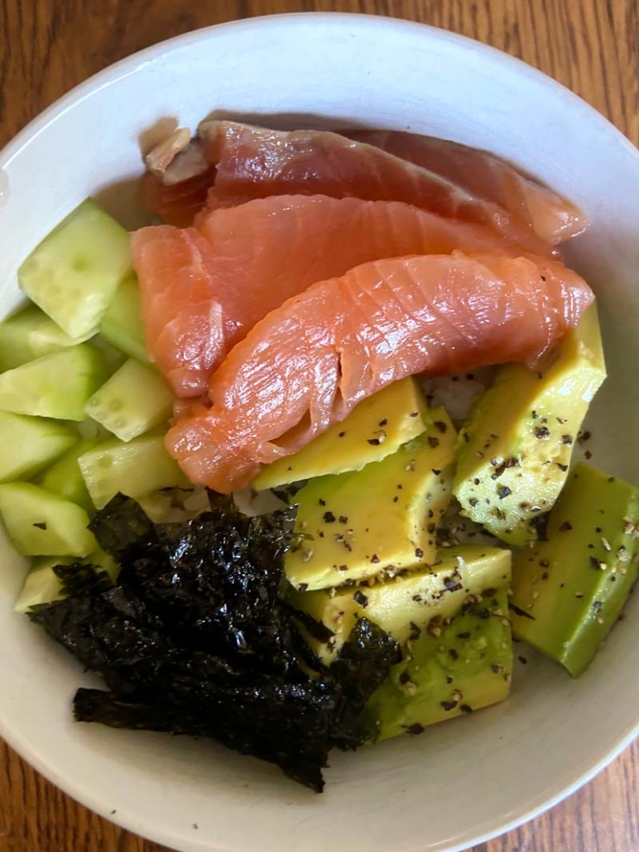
Query: Before I pick it up, is the avocado slice @ <526, 436> wider than 4 centimetres? Write 1 for yes and 0 for no.
Result: 0
Query: how long is the thing, the avocado slice @ <526, 436>
Result: 4.9 centimetres.
Query: Let's figure out how wide the cucumber chunk @ <78, 268> is.
Result: 1.8 centimetres.
Query: What length does the raw salmon slice @ <367, 351> have?
Result: 8.5 centimetres.
Query: What's the depth of the raw salmon slice @ <367, 351> in this frame?
Result: 20.5 centimetres.
